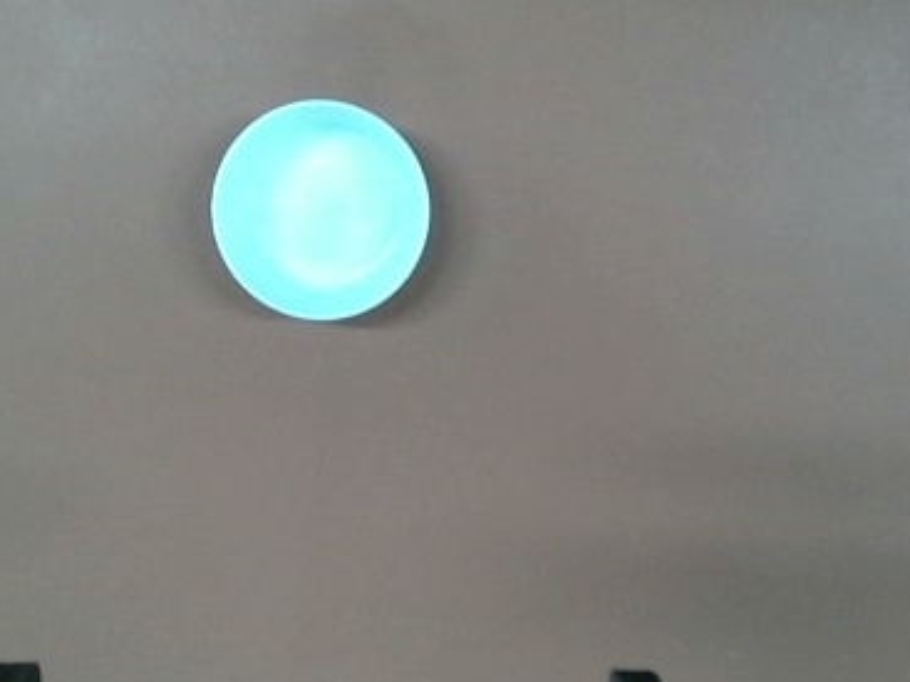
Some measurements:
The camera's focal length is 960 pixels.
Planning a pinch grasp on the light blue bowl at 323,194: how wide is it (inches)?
4.8 inches
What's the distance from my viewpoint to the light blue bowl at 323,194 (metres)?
0.562 metres
